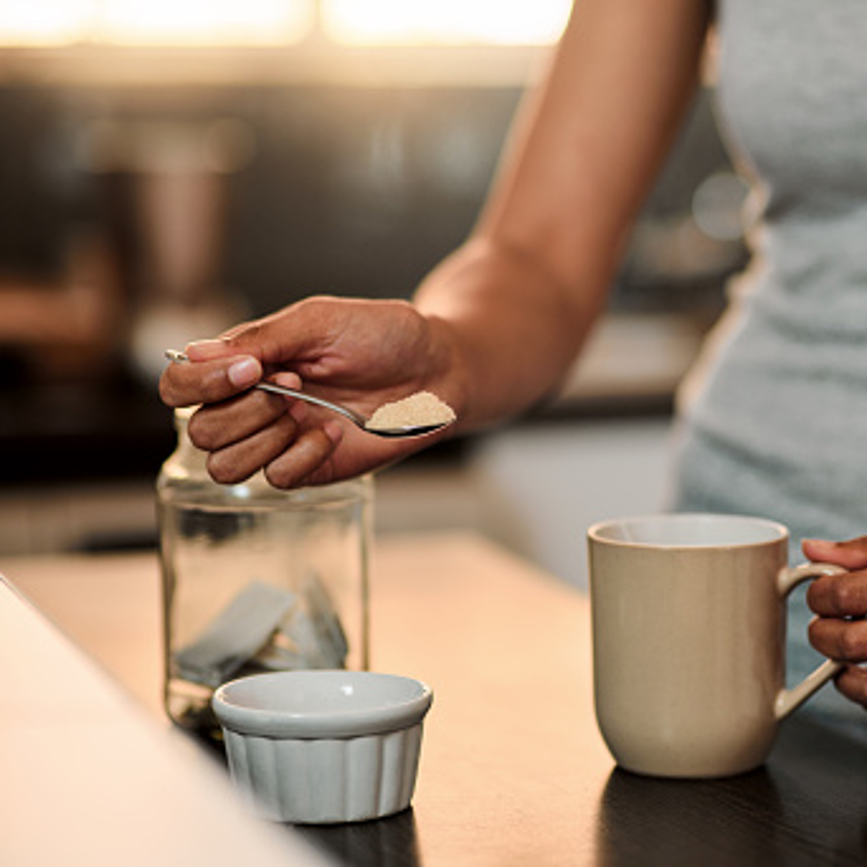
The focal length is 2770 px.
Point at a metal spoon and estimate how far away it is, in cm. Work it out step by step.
Location: (333, 406)
Edge pixels: (166, 356), (439, 429)
Apparent size = √((439 − 166)² + (429 − 356)²) = 283 px
Physical size ≈ 12.5 cm
Distance from the camera = focal length × physical size ÷ apparent size = 2770 × 12.5 ÷ 283 = 122.3 cm
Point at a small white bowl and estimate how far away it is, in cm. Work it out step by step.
Location: (323, 741)
Edge pixels: (224, 736), (419, 749)
Apparent size = √((419 − 224)² + (749 − 736)²) = 195 px
Physical size ≈ 7.7 cm
Distance from the camera = focal length × physical size ÷ apparent size = 2770 × 7.7 ÷ 195 = 109.4 cm
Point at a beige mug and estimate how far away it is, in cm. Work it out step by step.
Location: (693, 640)
Edge pixels: (693, 515), (695, 777)
Apparent size = √((695 − 693)² + (777 − 515)²) = 262 px
Physical size ≈ 10.9 cm
Distance from the camera = focal length × physical size ÷ apparent size = 2770 × 10.9 ÷ 262 = 115.2 cm
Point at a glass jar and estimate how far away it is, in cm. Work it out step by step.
Location: (257, 579)
Edge pixels: (206, 736), (285, 493)
Apparent size = √((285 − 206)² + (736 − 493)²) = 256 px
Physical size ≈ 11.7 cm
Distance from the camera = focal length × physical size ÷ apparent size = 2770 × 11.7 ÷ 256 = 126.6 cm
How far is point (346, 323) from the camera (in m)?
1.227
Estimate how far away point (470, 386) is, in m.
1.344
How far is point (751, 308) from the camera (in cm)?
156.9
